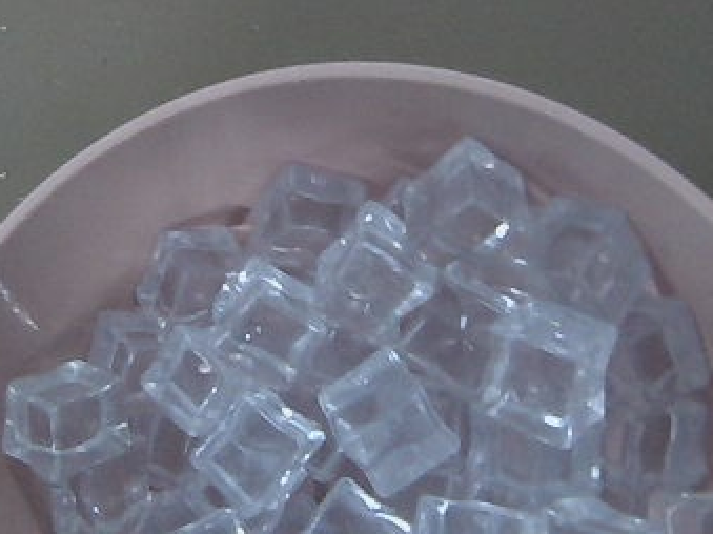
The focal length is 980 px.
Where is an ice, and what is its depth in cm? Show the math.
Location: (388, 427)
Opposite edges: (351, 372), (419, 473)
Span in pixels = √((419 - 351)² + (473 - 372)²) = 122 px
Real span ≈ 2.7 cm
Depth = focal length · real span / span in pixels = 980 · 2.7 / 122 = 21.7 cm
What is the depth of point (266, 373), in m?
0.24
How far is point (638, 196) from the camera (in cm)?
20.4
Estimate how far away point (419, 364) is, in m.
0.23
